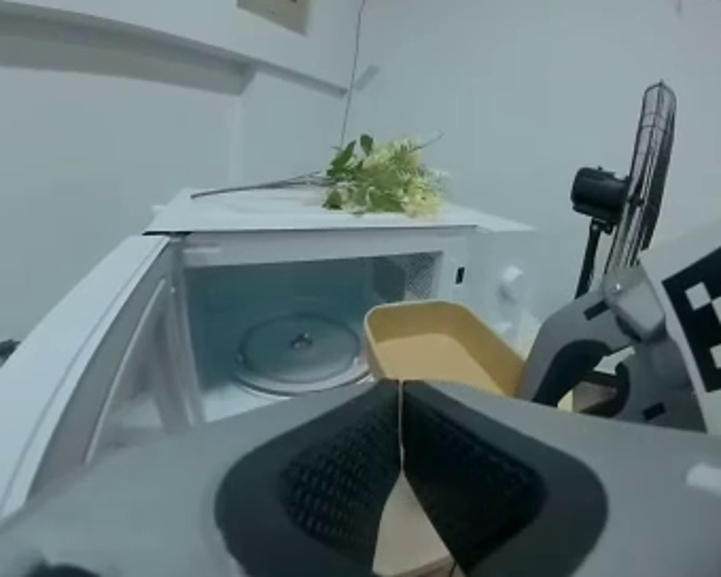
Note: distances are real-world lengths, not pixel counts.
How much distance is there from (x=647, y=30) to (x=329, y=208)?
179.9 cm

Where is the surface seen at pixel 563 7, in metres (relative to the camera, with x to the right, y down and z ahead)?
(0.986, -1.363, 1.007)

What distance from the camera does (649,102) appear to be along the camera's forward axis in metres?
0.657

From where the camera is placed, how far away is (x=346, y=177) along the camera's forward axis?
39.1cm

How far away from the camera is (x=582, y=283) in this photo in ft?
3.188

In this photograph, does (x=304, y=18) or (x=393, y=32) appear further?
(x=393, y=32)

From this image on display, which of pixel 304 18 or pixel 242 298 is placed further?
pixel 304 18

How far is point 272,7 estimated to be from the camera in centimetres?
112.6

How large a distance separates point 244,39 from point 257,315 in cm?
127.7

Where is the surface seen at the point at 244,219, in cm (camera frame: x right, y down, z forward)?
(-10.9, -6.2, 28.9)

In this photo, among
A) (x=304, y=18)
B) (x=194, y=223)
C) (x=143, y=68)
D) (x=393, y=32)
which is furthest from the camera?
(x=393, y=32)

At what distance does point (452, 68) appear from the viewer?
1.408 m

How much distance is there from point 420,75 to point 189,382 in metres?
1.829

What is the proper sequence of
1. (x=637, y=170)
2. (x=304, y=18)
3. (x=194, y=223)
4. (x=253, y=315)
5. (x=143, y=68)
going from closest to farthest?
(x=194, y=223) < (x=253, y=315) < (x=637, y=170) < (x=143, y=68) < (x=304, y=18)

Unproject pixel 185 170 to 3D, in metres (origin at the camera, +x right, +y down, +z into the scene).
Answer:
(-0.765, -0.477, 1.246)

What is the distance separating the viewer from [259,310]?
0.541 metres

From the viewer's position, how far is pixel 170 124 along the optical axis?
3.664 feet

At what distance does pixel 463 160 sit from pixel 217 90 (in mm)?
1250

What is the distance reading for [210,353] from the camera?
1.421 ft

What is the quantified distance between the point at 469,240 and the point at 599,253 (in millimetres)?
955

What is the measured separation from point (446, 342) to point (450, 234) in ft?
0.417

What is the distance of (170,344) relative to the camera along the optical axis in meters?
0.236

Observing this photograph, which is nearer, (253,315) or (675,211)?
(253,315)
